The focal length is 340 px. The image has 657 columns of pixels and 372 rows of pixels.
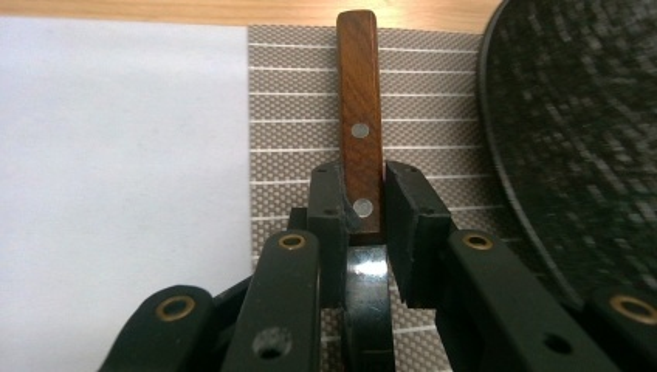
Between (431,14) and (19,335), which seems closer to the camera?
(19,335)

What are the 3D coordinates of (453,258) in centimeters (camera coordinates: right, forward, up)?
(2.6, 6.8, -1.5)

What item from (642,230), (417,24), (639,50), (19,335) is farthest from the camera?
(417,24)

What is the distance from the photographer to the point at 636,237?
0.113 metres

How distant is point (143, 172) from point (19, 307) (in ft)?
0.161

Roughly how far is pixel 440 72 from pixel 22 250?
0.163m

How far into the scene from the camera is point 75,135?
0.115 meters

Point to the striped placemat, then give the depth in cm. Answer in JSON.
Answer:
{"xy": [295, 124], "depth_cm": 12.7}

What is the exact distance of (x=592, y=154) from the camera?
125mm

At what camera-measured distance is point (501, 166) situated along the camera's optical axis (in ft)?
0.334

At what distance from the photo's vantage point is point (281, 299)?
2.20 inches

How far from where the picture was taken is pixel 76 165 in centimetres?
11.1

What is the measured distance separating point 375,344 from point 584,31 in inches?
6.36

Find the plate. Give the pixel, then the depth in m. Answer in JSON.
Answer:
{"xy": [581, 132], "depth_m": 0.128}

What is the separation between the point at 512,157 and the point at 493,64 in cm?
3.8

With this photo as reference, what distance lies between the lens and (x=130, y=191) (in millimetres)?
109

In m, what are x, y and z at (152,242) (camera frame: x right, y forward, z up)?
(-0.054, 0.104, -0.018)

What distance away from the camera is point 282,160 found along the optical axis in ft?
0.393

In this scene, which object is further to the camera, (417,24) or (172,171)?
(417,24)

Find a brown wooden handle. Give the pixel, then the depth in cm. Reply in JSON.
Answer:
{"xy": [360, 117], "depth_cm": 10.3}
